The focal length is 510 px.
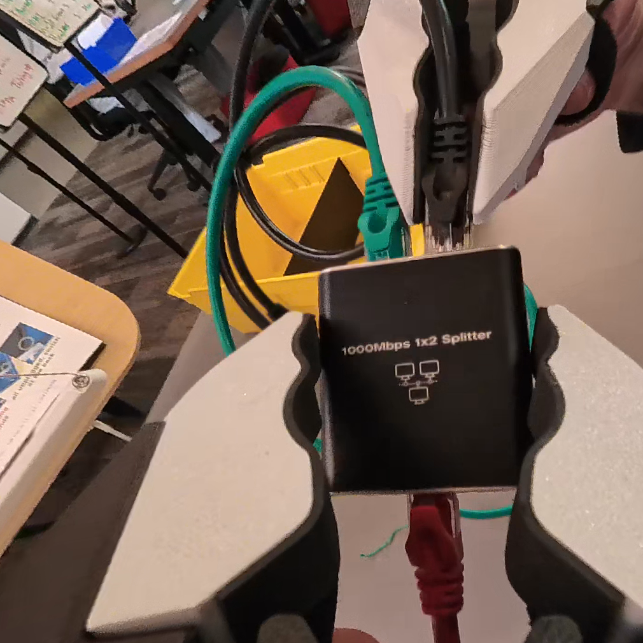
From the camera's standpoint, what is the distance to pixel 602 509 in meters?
0.065

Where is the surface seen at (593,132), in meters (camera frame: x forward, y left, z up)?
(0.501, -0.288, 0.196)

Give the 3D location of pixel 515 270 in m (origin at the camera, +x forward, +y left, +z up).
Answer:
(0.113, -0.046, 0.012)

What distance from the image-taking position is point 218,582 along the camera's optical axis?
0.066 meters

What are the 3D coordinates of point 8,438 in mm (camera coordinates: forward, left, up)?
(426, 218, -89)

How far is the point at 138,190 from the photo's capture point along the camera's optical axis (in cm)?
388.8

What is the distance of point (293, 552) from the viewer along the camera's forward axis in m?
0.068

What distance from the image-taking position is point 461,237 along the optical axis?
12.6cm

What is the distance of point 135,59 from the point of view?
2321mm

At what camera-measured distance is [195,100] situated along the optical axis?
4.264 metres

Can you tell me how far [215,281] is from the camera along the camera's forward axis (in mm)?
236

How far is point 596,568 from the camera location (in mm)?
57
